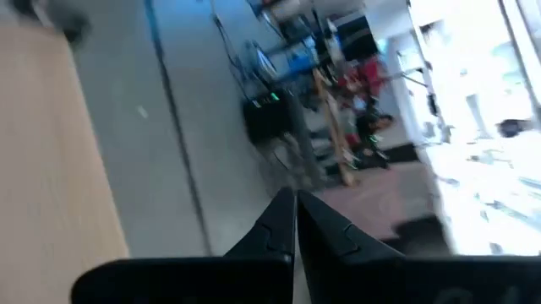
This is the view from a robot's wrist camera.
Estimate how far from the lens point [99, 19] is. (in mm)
1547 millimetres

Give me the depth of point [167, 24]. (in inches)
83.1 inches

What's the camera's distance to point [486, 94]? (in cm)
355.9 centimetres

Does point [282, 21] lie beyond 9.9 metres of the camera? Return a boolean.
False

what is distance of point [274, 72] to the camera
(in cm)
362.4 centimetres

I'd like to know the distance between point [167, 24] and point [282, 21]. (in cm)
287.2 centimetres

